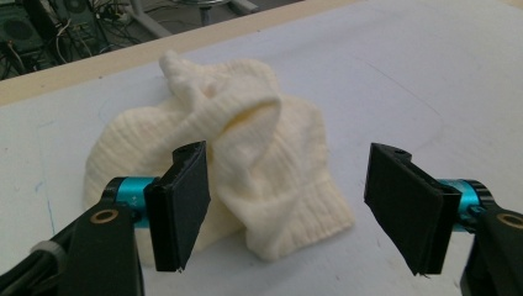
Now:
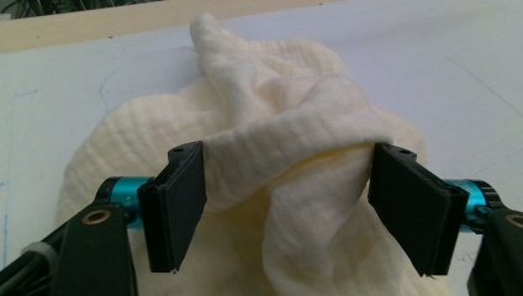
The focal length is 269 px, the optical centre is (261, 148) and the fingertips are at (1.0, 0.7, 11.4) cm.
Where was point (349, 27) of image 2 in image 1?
[281, 45]
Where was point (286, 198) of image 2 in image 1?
[220, 145]
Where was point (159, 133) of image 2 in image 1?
[144, 129]
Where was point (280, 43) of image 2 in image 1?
[227, 64]
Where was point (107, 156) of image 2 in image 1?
[112, 146]
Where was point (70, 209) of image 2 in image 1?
[94, 187]
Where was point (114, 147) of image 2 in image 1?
[116, 140]
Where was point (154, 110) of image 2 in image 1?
[139, 115]
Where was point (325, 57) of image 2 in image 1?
[259, 69]
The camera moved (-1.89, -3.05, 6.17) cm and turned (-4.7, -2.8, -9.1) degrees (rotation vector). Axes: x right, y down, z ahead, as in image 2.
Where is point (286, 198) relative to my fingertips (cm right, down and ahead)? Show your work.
Match in image 1: (220, 145)
Lens distortion: small
Without the rotation = (220, 145) rotated by (4.7, 2.8, 9.1) degrees = (236, 118)
Shift in y = 118 - 198 = -80 px
Pixels from centre = 118 - 148 = -30 px
Depth = (focal length * move down - pixels from centre * move ahead) / shift = (269 * (-3.05) - (-30) * 6.17) / (-80) = (-820.45 - (-185.1)) / (-80) = -635.35 / (-80) = 7.9 cm
Right of the camera = (x - centre x) * depth / focal length = (286 - 261) * 7.9 / 269 = 0.7 cm
Down from the camera = (y - centre y) * depth / focal length = (198 - 148) * 7.9 / 269 = 1.5 cm
Offset = (right, down, depth) - fingertips = (0.7, 1.5, 7.9) - (1.0, 0.7, 11.4) = (-0.3, 0.8, -3.5) cm
Between the fingers? maybe
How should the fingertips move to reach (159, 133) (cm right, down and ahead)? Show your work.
Match in image 1: (144, 129)
Lens distortion: small
Without the rotation = (144, 129) rotated by (4.7, 2.8, 9.1) degrees = (164, 90)
Shift in y = 90 - 133 = -43 px
Pixels from centre = 90 - 148 = -58 px
Depth = (focal length * move down - pixels from centre * move ahead) / shift = (269 * (-3.05) - (-58) * 6.17) / (-43) = (-820.45 - (-357.86)) / (-43) = -462.59 / (-43) = 10.8 cm
Right of the camera = (x - centre x) * depth / focal length = (159 - 261) * 10.8 / 269 = -4.1 cm
Down from the camera = (y - centre y) * depth / focal length = (133 - 148) * 10.8 / 269 = -0.6 cm
Offset = (right, down, depth) - fingertips = (-4.1, -0.6, 10.8) - (1.0, 0.7, 11.4) = (-5.1, -1.3, -0.6) cm
Between the fingers? no
